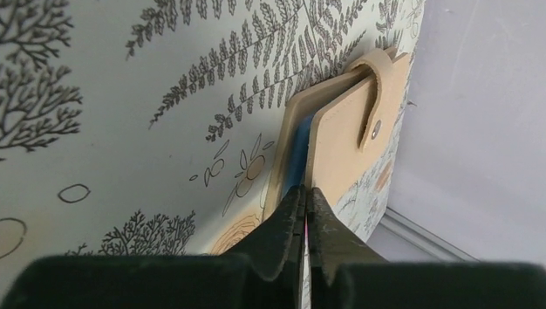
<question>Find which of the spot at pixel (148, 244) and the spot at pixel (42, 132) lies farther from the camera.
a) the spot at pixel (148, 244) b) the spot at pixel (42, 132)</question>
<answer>a</answer>
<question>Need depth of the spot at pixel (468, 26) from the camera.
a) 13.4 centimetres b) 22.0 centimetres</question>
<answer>b</answer>
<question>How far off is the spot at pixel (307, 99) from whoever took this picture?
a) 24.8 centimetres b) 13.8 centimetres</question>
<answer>b</answer>
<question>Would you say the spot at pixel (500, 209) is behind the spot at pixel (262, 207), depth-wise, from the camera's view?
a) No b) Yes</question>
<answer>b</answer>
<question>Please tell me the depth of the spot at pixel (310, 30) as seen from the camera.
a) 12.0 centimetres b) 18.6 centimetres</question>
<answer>a</answer>
